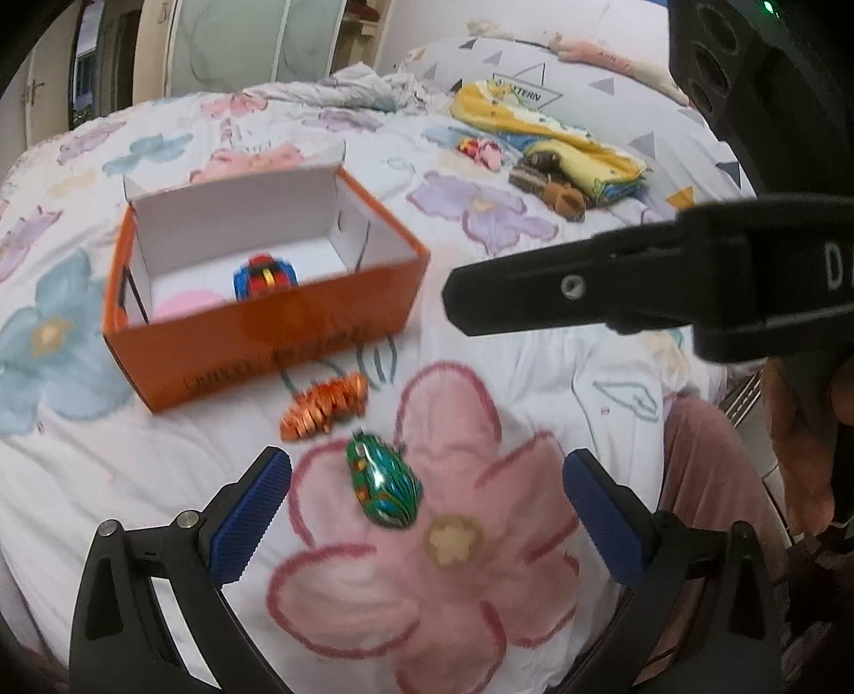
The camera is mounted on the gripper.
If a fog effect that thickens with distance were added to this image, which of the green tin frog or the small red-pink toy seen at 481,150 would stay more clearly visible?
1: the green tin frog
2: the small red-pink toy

1: the green tin frog

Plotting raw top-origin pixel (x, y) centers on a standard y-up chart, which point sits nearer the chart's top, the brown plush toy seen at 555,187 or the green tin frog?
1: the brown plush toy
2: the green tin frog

2: the green tin frog

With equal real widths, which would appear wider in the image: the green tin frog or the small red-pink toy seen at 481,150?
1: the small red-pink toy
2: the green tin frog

2: the green tin frog

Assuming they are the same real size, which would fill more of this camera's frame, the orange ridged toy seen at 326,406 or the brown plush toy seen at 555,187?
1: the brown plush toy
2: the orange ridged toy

2: the orange ridged toy

